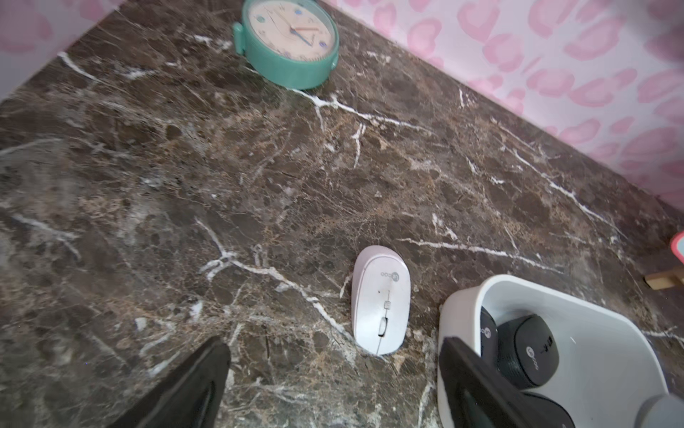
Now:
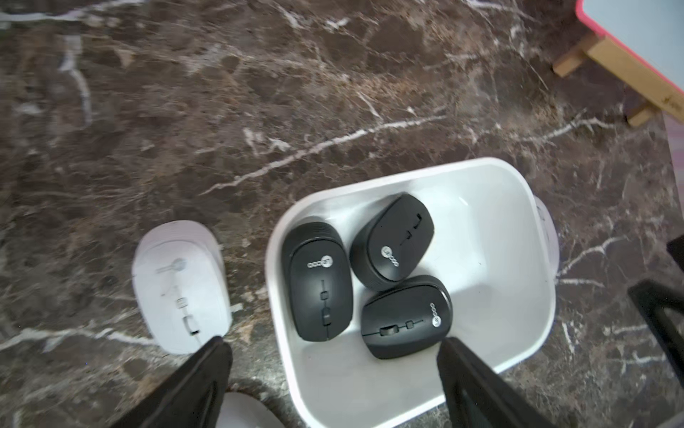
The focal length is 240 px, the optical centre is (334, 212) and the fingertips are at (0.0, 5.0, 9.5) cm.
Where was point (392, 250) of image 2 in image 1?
[534, 353]
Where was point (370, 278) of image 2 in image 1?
[511, 369]
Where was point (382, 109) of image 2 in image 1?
[519, 245]
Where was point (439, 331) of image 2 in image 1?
out of view
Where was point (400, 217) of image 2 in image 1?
[537, 331]
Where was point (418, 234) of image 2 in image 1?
[549, 353]
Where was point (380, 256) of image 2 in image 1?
[524, 353]
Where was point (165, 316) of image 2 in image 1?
[373, 308]
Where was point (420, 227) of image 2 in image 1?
[551, 349]
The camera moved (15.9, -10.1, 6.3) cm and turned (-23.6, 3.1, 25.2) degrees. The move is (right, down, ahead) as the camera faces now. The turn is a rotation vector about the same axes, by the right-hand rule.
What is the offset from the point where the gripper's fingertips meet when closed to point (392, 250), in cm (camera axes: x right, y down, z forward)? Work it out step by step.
Same point in image 1: (534, 353)
Lens distortion: small
With the camera's turn undone = (534, 353) rotated by (23.6, -3.1, -25.2) degrees = (517, 159)
Shift in x = 517 − 392 = 125 px
Pixels from centre = 517 − 334 = 183 px
Depth = (focal length × move right − pixels from centre × move ahead) / shift = (240 × 15.9 − 183 × 6.3) / 125 = (3816 − 1152.9) / 125 = 2663.1 / 125 = 21.3 cm
Right of the camera ≈ 5.1 cm
Down from the camera ≈ 3.1 cm
From the fingertips = (right, down, depth) − fingertips = (5.1, 3.1, 21.3) − (0.0, 5.0, 9.5) = (5.1, -1.9, 11.8) cm
Between the fingers? no
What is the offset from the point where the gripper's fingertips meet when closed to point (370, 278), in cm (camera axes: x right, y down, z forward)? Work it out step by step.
Same point in image 1: (511, 369)
Lens distortion: small
With the camera's turn undone = (511, 369) rotated by (23.6, -3.1, -25.2) degrees = (499, 181)
Shift in x = 499 − 370 = 129 px
Pixels from centre = 499 − 334 = 165 px
Depth = (focal length × move right − pixels from centre × move ahead) / shift = (240 × 15.9 − 165 × 6.3) / 129 = (3816 − 1039.5) / 129 = 2776.5 / 129 = 21.5 cm
Right of the camera ≈ 3.3 cm
Down from the camera ≈ 5.5 cm
From the fingertips = (right, down, depth) − fingertips = (3.3, 5.5, 21.5) − (0.0, 5.0, 9.5) = (3.3, 0.5, 12.0) cm
Between the fingers? no
